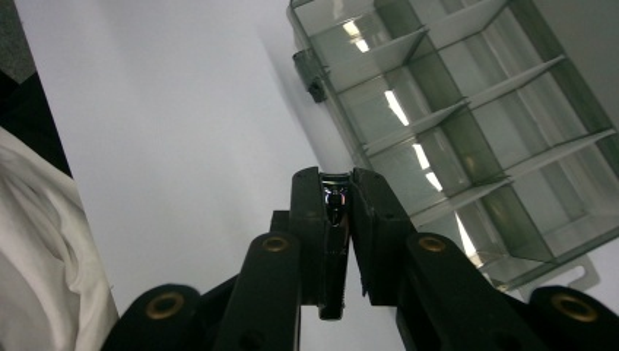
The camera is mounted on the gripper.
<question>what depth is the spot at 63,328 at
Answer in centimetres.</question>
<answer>24</answer>
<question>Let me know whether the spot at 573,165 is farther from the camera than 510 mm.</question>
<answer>no</answer>
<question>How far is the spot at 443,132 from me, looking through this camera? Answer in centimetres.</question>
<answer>21</answer>
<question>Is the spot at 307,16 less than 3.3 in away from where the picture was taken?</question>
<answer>no</answer>
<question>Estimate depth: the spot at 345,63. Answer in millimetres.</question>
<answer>179</answer>
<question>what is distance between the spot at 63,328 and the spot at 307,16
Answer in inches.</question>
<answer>11</answer>
